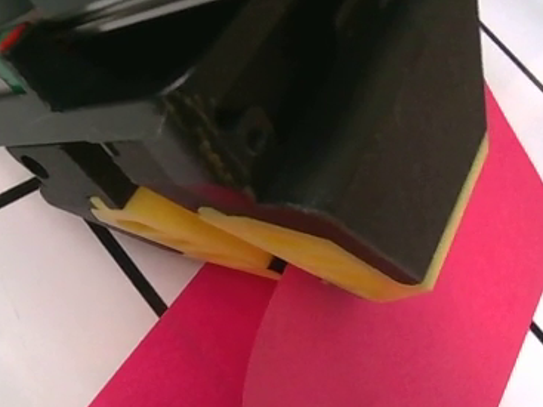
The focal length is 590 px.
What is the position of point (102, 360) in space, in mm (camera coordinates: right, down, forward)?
(-43, 40, 143)

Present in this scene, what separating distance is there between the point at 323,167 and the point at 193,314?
0.093 metres

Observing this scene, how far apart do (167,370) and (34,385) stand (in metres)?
0.033

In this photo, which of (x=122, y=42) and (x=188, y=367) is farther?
(x=188, y=367)

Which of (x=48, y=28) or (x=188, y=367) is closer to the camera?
(x=48, y=28)

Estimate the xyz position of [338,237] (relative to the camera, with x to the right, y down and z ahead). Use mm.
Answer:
(9, 5, 79)

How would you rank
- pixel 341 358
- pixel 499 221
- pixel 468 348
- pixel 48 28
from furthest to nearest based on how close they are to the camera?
pixel 499 221 → pixel 468 348 → pixel 341 358 → pixel 48 28

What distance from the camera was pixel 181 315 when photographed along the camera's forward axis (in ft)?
0.510

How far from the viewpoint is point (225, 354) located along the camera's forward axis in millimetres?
154

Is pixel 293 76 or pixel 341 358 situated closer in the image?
pixel 293 76

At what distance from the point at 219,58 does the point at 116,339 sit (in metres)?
0.102

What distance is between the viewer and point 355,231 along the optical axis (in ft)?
0.251

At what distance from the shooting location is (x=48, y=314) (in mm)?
143

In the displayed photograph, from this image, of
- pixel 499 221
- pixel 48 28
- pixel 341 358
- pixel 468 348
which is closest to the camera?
pixel 48 28

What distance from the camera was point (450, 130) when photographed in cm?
9.8

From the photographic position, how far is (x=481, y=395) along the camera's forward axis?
0.576 feet

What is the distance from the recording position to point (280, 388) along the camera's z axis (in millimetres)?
137

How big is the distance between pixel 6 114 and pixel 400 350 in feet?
0.392

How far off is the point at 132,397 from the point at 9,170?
7.1cm

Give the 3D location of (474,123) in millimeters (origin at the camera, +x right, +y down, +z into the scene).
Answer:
(35, -14, 105)

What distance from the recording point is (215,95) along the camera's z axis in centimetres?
6.5

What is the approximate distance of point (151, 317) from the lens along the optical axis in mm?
153

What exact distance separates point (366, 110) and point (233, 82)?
20 millimetres
